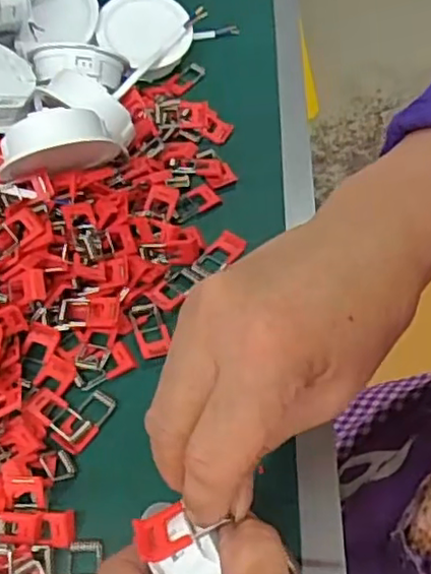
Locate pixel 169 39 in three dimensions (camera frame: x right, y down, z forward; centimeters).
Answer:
(-3.7, -18.6, 50.9)

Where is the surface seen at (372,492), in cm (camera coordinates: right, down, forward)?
(9.6, 12.8, 40.7)

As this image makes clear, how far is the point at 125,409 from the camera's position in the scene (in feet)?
1.136

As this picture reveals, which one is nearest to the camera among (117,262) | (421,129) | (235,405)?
(235,405)

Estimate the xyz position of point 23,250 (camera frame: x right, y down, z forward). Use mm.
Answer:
(-109, -20, 364)

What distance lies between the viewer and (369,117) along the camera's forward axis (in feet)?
5.516

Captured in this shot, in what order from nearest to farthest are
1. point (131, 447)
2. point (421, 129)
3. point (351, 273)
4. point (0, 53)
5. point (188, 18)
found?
point (351, 273) < point (421, 129) < point (131, 447) < point (0, 53) < point (188, 18)

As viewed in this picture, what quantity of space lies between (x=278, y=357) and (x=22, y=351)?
0.687 feet

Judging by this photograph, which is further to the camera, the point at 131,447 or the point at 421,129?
the point at 131,447

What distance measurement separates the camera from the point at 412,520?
36.0 centimetres

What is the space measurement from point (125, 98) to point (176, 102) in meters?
0.037

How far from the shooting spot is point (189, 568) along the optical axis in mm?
226

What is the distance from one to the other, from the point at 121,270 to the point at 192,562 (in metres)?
0.194

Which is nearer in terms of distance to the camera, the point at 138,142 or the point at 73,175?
the point at 73,175

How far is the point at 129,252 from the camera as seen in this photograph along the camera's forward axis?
38.9 centimetres

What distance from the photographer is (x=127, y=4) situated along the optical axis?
1.686 feet

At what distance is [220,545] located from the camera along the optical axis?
225 millimetres

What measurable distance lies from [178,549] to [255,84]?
0.442m

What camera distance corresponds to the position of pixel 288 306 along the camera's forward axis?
0.202 meters

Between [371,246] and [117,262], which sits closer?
[371,246]

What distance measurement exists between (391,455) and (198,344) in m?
0.257

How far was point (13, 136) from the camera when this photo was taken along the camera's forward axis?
1.185 feet

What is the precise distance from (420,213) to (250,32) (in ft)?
1.212
